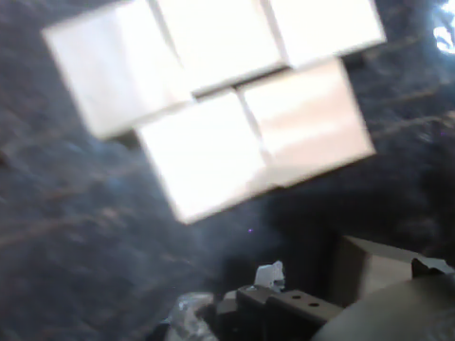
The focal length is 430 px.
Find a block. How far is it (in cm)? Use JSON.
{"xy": [118, 64], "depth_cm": 23.3}
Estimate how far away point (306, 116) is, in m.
0.25
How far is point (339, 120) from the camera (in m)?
0.25
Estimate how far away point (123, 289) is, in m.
0.30
